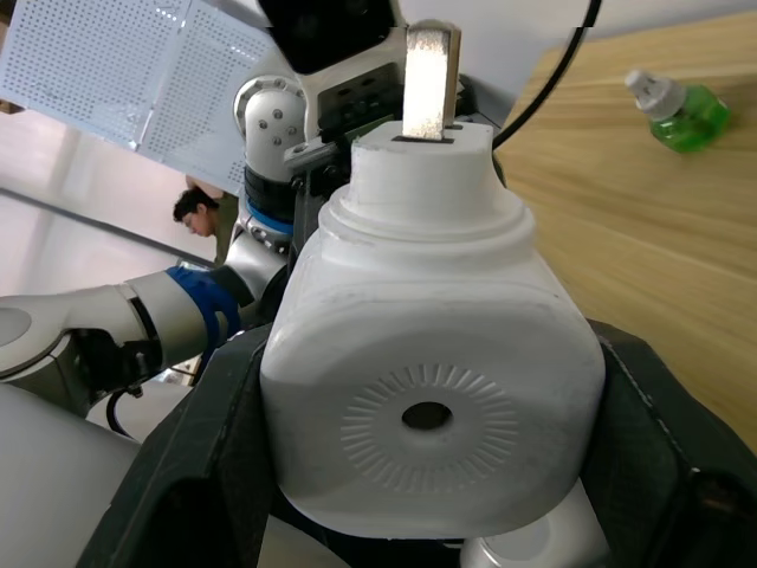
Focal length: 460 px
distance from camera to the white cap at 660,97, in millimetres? approx. 336 millimetres
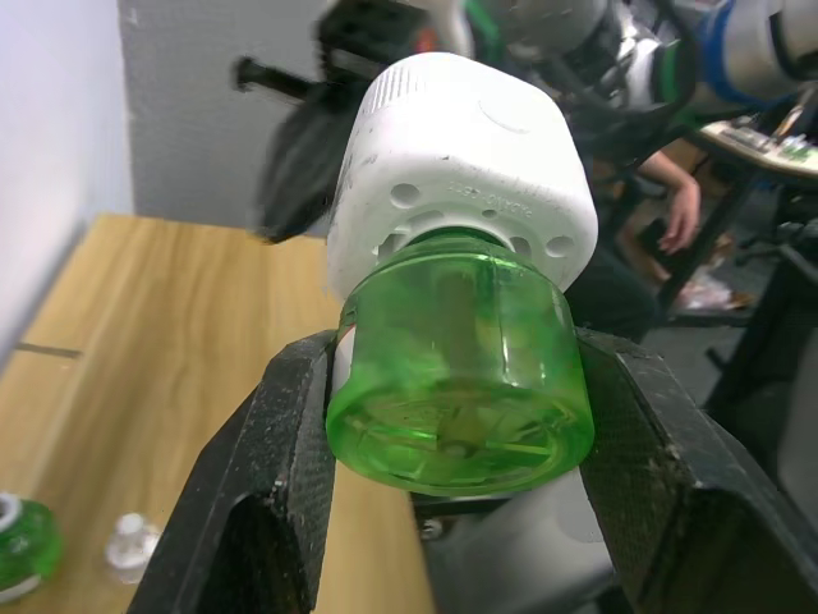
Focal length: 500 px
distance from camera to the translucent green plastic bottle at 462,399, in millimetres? approx. 70 millimetres
